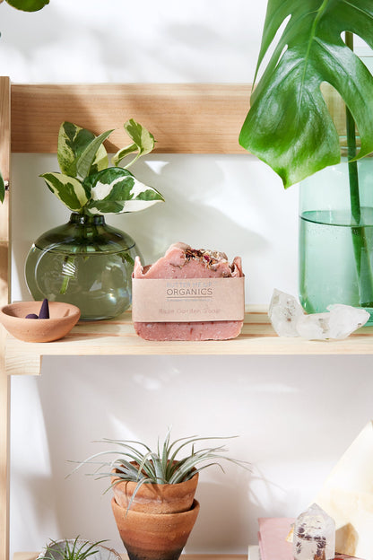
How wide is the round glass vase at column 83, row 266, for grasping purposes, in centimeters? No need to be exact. 8cm
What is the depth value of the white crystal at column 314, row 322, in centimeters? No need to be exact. 76cm
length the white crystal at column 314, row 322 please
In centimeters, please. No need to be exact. 7cm
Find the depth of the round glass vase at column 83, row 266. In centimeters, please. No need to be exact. 78cm
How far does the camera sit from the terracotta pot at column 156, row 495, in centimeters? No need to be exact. 79cm
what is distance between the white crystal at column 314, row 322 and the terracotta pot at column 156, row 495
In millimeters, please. 182mm
